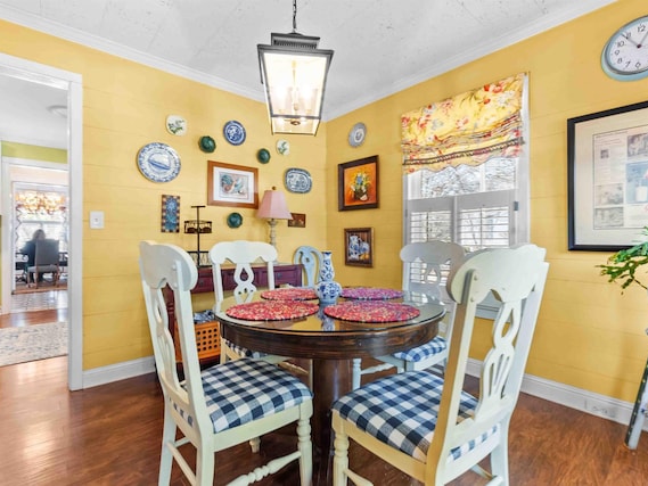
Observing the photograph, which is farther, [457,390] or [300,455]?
[300,455]

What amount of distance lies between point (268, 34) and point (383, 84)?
121 centimetres

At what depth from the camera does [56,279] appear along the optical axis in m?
7.09

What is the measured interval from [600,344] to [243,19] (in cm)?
311

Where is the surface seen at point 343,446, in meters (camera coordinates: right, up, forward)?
(0.07, -0.73, 1.20)

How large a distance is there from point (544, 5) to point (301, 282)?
270cm

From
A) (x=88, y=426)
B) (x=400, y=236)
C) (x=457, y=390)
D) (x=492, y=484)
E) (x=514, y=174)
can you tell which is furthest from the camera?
(x=400, y=236)

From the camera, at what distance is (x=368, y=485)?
1096 millimetres

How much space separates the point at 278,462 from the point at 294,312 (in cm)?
55

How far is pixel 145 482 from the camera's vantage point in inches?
59.3

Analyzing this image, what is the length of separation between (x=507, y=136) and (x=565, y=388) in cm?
175

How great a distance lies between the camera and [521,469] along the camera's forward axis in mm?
1577

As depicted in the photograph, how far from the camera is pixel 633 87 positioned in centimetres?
192

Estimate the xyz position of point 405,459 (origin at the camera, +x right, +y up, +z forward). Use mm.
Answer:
(249, -655, 1021)

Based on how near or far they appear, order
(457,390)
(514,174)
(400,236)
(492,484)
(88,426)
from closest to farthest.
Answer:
(457,390)
(492,484)
(88,426)
(514,174)
(400,236)

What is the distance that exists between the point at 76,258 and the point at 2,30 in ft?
5.08

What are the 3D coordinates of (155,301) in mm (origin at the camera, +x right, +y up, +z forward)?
(-612, -211, 1237)

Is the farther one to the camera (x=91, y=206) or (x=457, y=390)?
(x=91, y=206)

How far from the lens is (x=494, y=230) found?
250 cm

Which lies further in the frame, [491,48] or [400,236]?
[400,236]

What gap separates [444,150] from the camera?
9.05 ft

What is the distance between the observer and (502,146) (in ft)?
7.95

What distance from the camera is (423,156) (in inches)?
115
